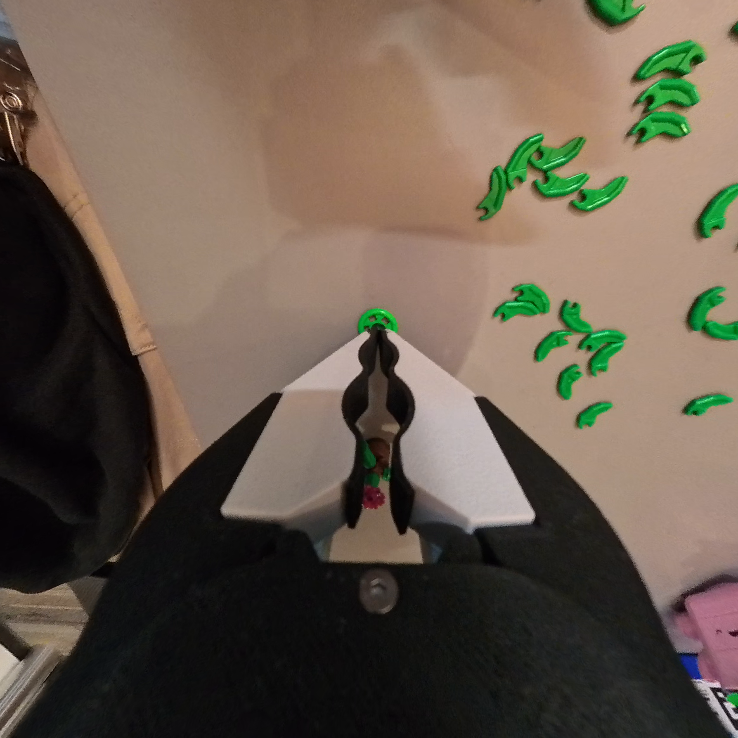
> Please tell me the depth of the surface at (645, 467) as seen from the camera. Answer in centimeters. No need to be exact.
18 centimeters
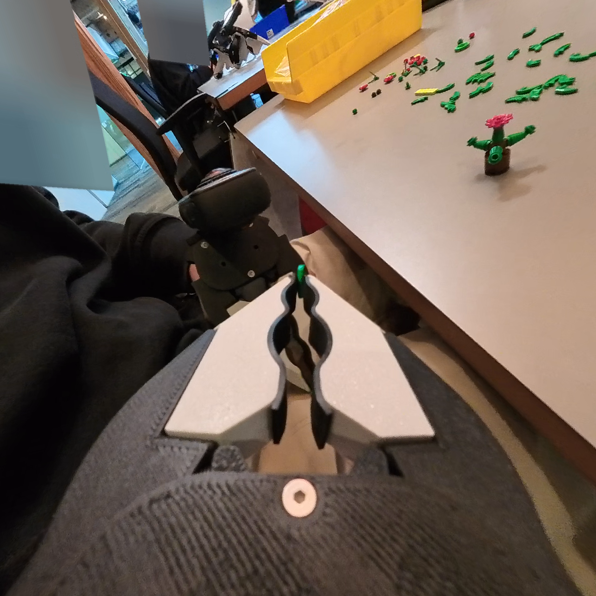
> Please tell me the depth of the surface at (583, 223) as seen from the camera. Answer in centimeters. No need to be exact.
16 centimeters
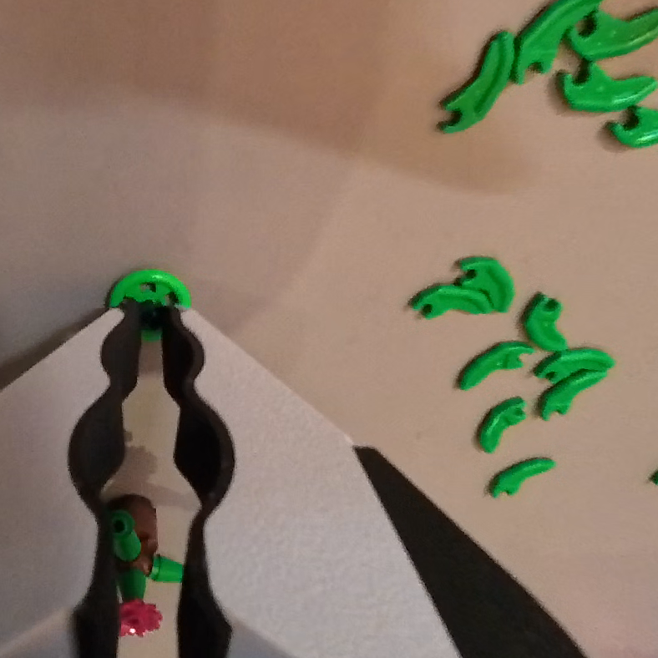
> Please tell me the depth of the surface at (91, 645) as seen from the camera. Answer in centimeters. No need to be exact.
7 centimeters
